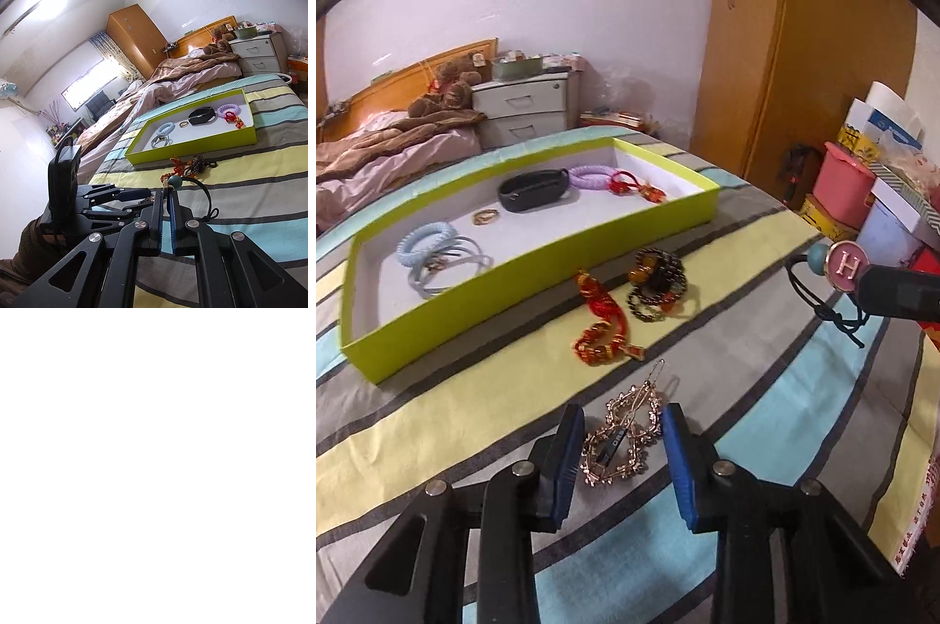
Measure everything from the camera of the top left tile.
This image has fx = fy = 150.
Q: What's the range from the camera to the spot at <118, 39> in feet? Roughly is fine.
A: Estimated at 7 feet.
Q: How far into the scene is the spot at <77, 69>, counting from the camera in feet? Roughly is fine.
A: Roughly 8 feet from the viewpoint.
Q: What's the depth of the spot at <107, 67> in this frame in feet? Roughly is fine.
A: Depth: 9 feet.
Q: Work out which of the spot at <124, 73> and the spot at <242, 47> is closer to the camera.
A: The spot at <242, 47>, by the look of it.
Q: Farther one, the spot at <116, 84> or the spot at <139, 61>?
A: The spot at <116, 84>.
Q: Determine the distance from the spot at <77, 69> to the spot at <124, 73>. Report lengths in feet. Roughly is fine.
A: The distance is about 3 feet.
